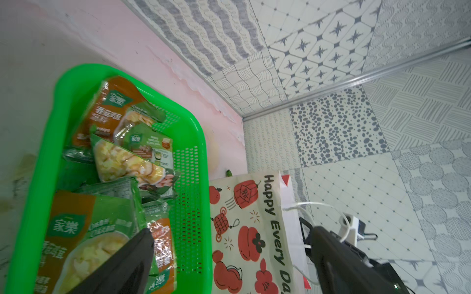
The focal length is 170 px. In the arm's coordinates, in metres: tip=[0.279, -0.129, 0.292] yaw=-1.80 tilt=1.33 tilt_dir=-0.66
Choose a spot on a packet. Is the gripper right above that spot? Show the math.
Packet: pixel (94, 224)
Where the gripper would land: (69, 251)
Gap right in the image ≈ 0.006 m
Gap up in the image ≈ 0.026 m
Image right, in the arm's axes = (cos(yaw), sin(yaw)) = (cos(-1.80), sin(-1.80)) = (-0.227, -0.974)
Image up, in the arm's axes = (-sin(yaw), cos(yaw)) = (0.974, -0.227)
Move = gap right × image right + gap up × image up = 0.006 × (-0.227, -0.974) + 0.026 × (0.974, -0.227) = (0.024, -0.012) m
New position = tip + move = (0.279, -0.129) + (0.024, -0.012) = (0.303, -0.141) m
Distance to move = √(0.024² + (-0.012)²) = 0.027 m
Lined up (within 0.02 m)? 0.027 ≥ 0.02, so no
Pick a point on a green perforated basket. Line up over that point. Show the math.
Green perforated basket: pixel (193, 250)
Where the gripper would land: (69, 251)
Gap right in the image ≈ 0.204 m
Gap up in the image ≈ 0.013 m
Image right, in the arm's axes = (cos(yaw), sin(yaw)) = (cos(-1.80), sin(-1.80)) = (-0.227, -0.974)
Image up, in the arm's axes = (-sin(yaw), cos(yaw)) = (0.974, -0.227)
Move = gap right × image right + gap up × image up = 0.204 × (-0.227, -0.974) + 0.013 × (0.974, -0.227) = (-0.034, -0.202) m
New position = tip + move = (0.279, -0.129) + (-0.034, -0.202) = (0.245, -0.331) m
Distance to move = √((-0.034)² + (-0.202)²) = 0.205 m
Lined up before moving (within 0.02 m)? 0.205 ≥ 0.02, so no
